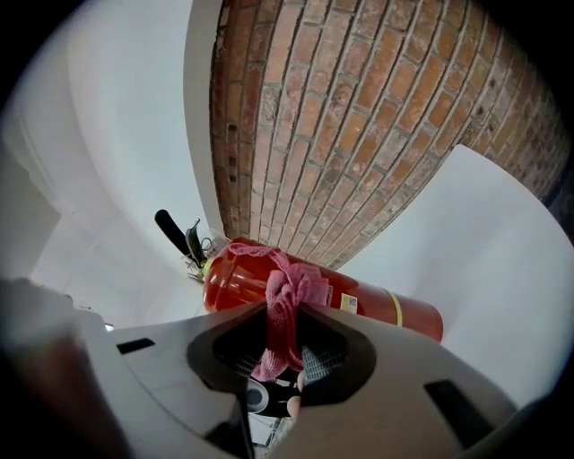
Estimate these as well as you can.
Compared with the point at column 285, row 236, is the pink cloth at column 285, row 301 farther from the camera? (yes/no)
No

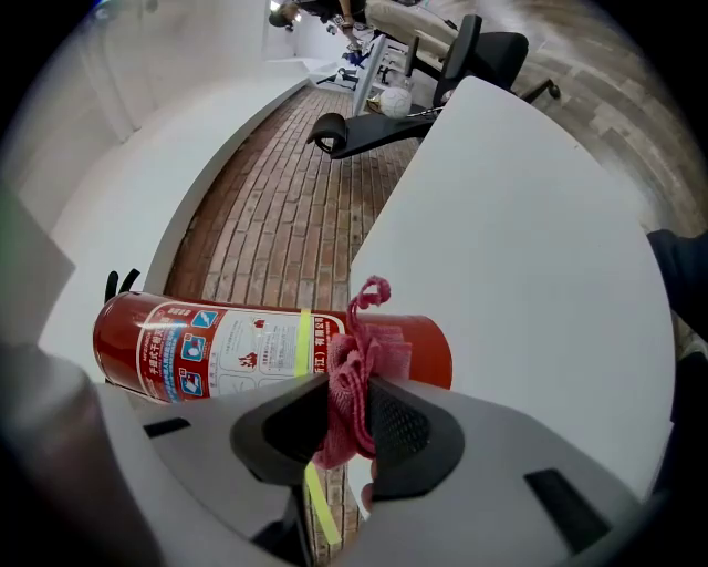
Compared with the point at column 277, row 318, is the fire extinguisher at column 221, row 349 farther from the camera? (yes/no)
No

